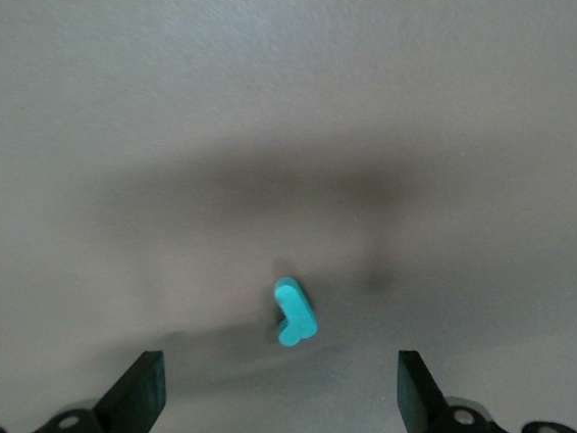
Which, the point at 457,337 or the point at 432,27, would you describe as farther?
the point at 457,337

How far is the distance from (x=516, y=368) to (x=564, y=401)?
0.109 ft

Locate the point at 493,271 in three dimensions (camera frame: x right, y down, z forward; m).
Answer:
(0.086, 0.023, 0.161)

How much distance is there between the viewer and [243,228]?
153mm

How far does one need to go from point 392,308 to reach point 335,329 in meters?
0.025

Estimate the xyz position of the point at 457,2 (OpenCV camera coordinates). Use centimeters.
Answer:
(5.8, -7.4, 13.2)

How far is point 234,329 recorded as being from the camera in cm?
16.5

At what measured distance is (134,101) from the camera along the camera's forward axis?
13.9 cm

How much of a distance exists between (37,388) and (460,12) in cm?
22.1

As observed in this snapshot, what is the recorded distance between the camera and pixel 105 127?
0.141 m

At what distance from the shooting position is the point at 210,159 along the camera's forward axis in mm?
145

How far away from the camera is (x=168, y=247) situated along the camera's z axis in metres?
0.154

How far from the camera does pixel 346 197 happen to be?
5.92 inches

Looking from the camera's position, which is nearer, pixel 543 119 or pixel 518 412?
pixel 543 119

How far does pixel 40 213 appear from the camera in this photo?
0.150 m

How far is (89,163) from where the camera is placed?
14.5 centimetres

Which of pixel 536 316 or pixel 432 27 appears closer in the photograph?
pixel 432 27

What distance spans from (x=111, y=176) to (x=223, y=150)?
0.042 metres

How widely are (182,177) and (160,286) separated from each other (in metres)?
0.045

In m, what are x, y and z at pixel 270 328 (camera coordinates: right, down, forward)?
(-0.007, 0.046, 0.165)

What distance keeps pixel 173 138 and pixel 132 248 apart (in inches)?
1.80
